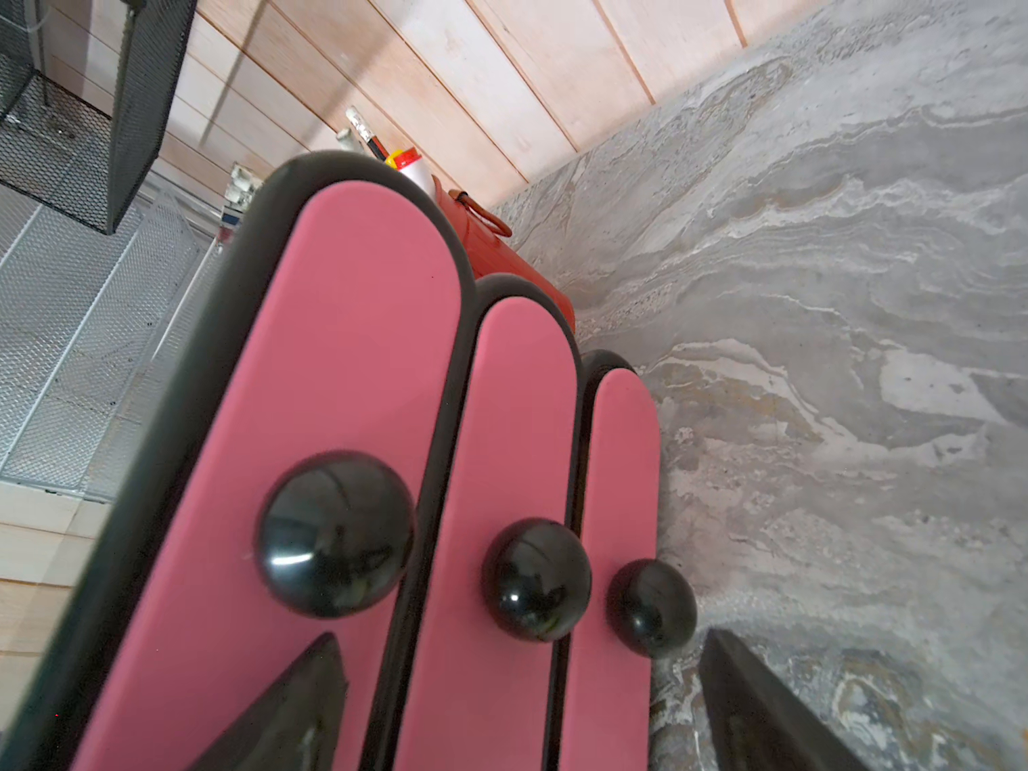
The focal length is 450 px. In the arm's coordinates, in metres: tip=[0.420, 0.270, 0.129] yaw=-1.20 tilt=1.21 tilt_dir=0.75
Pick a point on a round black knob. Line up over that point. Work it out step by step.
Round black knob: pixel (334, 537)
Where the gripper would land: (751, 688)
Offset right in the picture ≈ -0.003 m
Offset up in the picture ≈ 0.014 m
Picture right, in the arm's axes = (cos(yaw), sin(yaw)) = (cos(-1.20), sin(-1.20)) = (0.362, -0.932)
Picture up, in the arm's axes = (-sin(yaw), cos(yaw)) = (0.932, 0.362)
Move = offset right * picture right + offset up * picture up = -0.003 * (0.362, -0.932) + 0.014 * (0.932, 0.362) = (0.012, 0.008) m
Goal = tip + move = (0.420, 0.270) + (0.012, 0.008) = (0.432, 0.278) m
Distance to move = sqrt(0.012^2 + 0.008^2) = 0.014 m
Lined up before the move (within 0.02 m)? 0.014 < 0.02, so yes
